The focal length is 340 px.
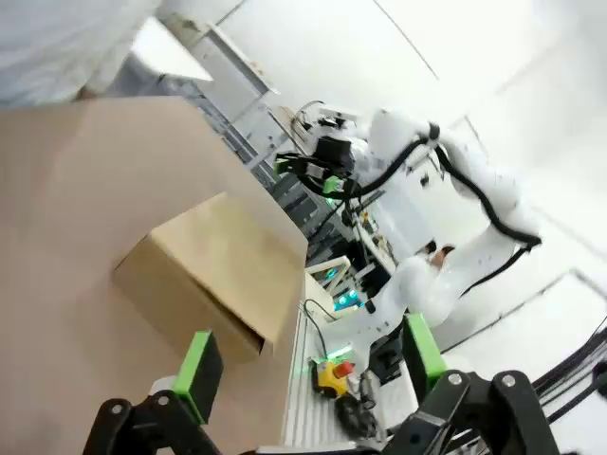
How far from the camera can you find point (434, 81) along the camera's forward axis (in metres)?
3.560

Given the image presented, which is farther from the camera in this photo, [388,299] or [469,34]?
[469,34]

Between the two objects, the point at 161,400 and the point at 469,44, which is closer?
the point at 161,400

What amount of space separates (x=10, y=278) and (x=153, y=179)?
0.345 metres

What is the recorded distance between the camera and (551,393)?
1.766 m

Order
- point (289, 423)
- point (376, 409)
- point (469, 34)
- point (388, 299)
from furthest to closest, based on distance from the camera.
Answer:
point (469, 34)
point (376, 409)
point (388, 299)
point (289, 423)

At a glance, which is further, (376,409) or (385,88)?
(385,88)

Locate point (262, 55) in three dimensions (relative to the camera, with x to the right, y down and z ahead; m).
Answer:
(-0.498, -2.073, 3.647)

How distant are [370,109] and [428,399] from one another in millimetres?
4033

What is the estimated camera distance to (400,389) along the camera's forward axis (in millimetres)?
2693

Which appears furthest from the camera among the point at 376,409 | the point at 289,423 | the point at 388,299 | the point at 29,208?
the point at 376,409

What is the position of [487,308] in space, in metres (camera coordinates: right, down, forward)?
(1.663, 0.689, 2.779)

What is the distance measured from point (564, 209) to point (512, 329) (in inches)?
59.29

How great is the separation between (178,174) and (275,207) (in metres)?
0.412

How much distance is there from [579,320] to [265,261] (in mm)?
2569

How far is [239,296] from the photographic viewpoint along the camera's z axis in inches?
15.73

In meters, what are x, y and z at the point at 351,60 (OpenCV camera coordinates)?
(0.533, -1.977, 3.589)

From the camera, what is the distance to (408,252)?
104.72 inches

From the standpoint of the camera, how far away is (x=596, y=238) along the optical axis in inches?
88.78

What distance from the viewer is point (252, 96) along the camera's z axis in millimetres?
3435

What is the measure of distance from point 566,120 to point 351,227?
3.509 metres

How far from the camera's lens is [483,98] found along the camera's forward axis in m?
3.532

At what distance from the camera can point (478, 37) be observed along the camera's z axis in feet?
10.709
